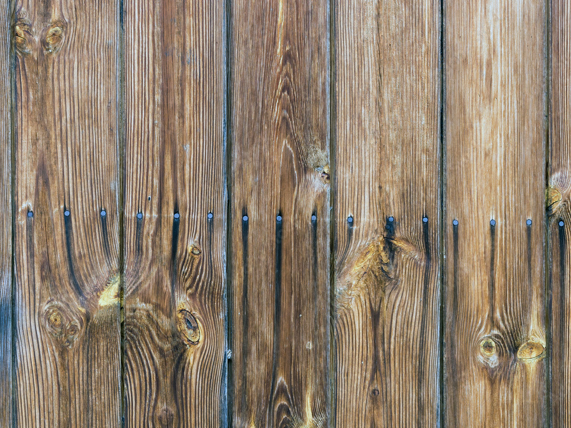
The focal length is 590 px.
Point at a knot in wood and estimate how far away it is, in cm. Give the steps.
Position in the image: (61, 324)
Endpoints: (47, 303), (73, 343)
Span in the image = sqrt((73 - 47)^2 + (343 - 303)^2) = 48 px
True span: about 5.5 cm
Distance = focal length * true span / span in the image = 590 * 5.5 / 48 = 67.6 cm
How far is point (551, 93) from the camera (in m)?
0.687
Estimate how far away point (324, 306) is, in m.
0.683
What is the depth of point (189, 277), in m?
0.680
